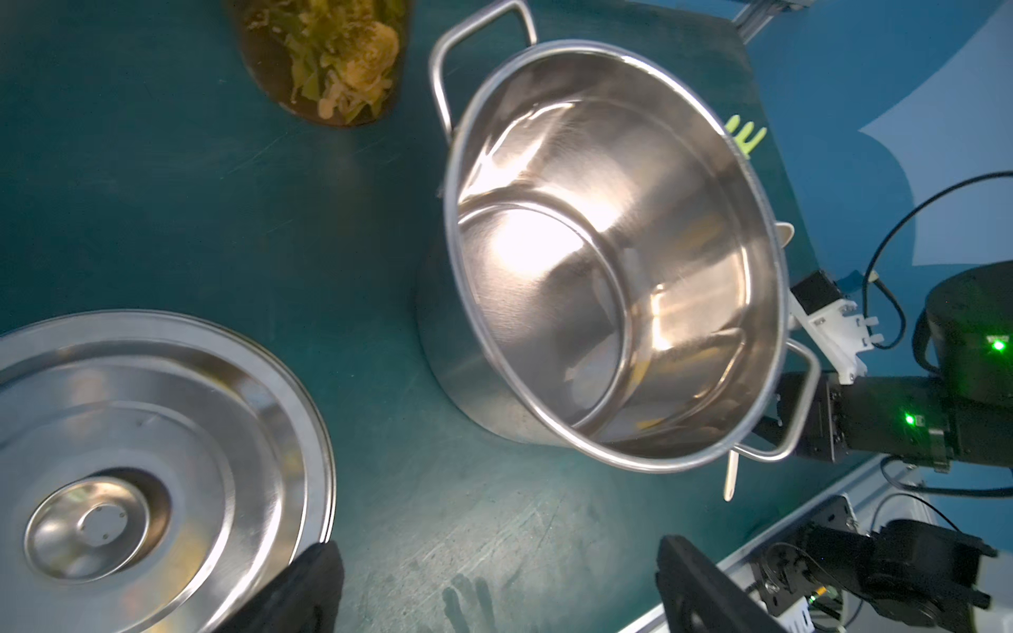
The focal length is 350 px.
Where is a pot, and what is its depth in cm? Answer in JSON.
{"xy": [603, 306], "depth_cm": 40.3}
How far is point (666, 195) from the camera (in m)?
0.322
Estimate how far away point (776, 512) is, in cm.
44.9
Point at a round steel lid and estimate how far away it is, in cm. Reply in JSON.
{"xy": [166, 460], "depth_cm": 23.7}
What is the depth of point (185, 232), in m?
0.274
